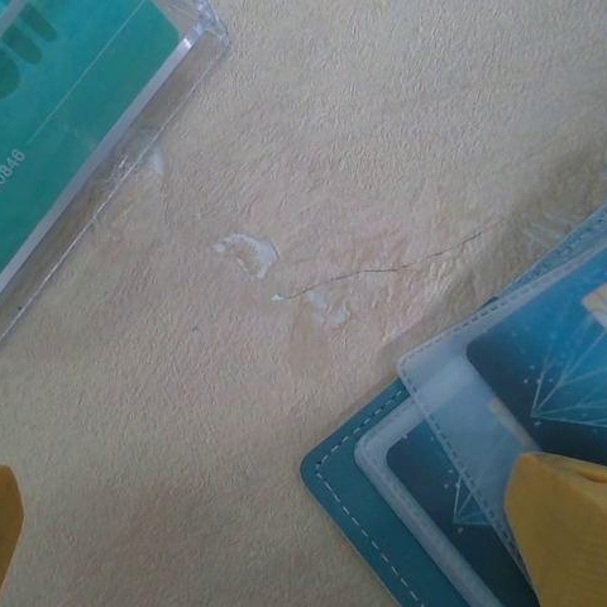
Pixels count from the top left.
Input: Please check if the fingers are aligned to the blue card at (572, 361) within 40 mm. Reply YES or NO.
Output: NO
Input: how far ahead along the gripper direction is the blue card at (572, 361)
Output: 0.9 cm
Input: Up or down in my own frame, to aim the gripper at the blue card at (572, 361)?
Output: up
